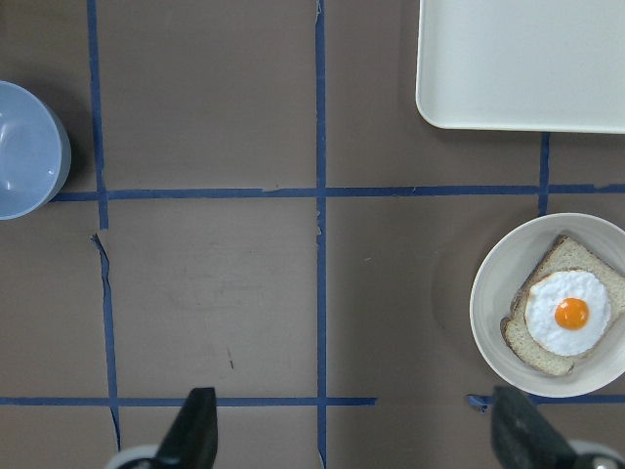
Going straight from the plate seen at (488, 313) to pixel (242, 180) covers 31 cm.
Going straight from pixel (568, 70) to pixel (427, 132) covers 16 cm.
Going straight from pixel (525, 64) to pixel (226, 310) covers 42 cm.
